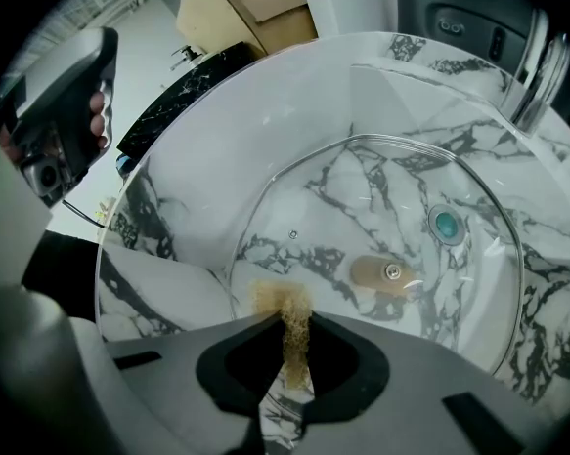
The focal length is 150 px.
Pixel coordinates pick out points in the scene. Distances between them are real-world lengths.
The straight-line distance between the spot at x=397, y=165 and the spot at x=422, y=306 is 0.20 metres.
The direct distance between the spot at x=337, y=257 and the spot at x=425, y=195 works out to 0.16 metres.
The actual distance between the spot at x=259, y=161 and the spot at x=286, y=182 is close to 0.06 metres.
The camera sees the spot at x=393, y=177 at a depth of 0.18 metres.
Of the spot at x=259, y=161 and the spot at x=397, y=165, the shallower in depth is the spot at x=259, y=161.
